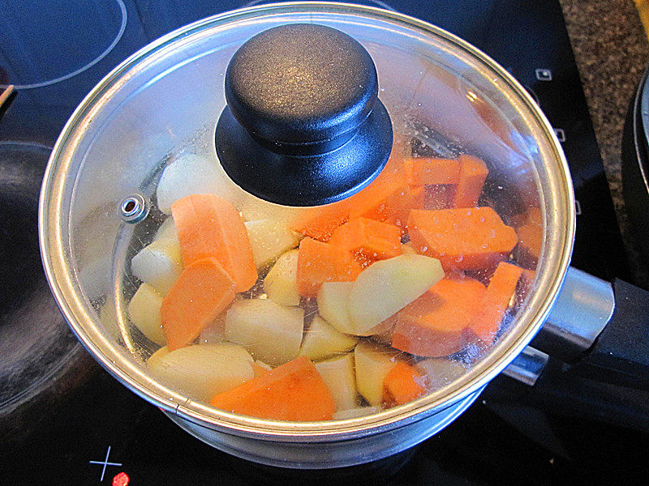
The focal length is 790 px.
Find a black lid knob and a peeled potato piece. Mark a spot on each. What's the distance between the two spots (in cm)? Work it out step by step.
Black lid knob: at (302, 116), depth: about 25.7 cm
Peeled potato piece: at (204, 368), depth: about 30.1 cm
Gap across the image: about 9.8 cm
Depth gap = 30.1 - 25.7 = 4.4 cm
Straight-line distance = sqrt(gap across the image^2 + depth gap^2) = sqrt(9.8^2 + 4.4^2) = 10.7 cm
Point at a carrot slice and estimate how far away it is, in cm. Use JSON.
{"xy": [282, 395], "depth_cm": 29.5}
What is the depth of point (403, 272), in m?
0.301
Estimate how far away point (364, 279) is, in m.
0.300
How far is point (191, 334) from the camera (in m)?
0.305
